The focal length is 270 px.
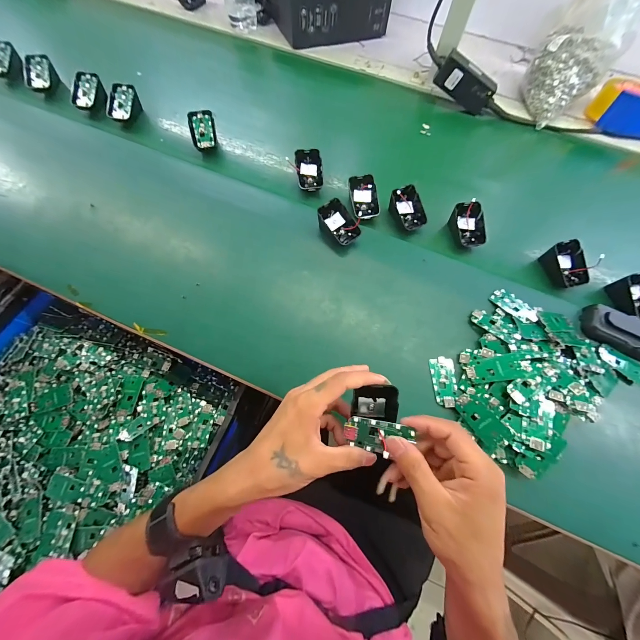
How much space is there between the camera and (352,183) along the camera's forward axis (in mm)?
440

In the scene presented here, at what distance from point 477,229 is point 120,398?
635mm

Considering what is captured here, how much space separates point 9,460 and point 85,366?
16.6 cm

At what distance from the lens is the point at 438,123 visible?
650 mm

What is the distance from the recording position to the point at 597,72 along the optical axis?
0.52m

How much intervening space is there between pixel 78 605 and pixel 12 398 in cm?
37.6

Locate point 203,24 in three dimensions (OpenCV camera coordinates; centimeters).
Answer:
(-29.3, -74.0, 68.2)

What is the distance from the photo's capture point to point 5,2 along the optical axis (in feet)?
2.65

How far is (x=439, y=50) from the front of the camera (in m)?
0.53

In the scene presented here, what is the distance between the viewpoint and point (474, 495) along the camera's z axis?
20.6cm

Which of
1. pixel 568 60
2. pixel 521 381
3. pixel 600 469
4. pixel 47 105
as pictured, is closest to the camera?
pixel 521 381

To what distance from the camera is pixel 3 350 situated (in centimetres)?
46.5

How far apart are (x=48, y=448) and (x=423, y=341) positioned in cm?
60.2

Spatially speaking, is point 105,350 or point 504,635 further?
point 105,350

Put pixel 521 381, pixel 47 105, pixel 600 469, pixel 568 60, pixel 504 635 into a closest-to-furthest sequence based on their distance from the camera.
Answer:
pixel 504 635, pixel 521 381, pixel 600 469, pixel 568 60, pixel 47 105

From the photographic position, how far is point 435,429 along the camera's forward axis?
22.9cm

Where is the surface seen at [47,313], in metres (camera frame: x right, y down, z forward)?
(-0.501, -0.012, 0.500)

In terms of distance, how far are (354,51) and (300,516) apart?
37.57 inches

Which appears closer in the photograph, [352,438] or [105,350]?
[352,438]

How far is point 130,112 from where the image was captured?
0.52m

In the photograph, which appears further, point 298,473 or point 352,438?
point 352,438

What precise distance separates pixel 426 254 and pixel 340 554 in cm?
46.6

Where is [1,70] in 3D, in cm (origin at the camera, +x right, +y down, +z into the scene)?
(-65.0, -50.9, 55.5)
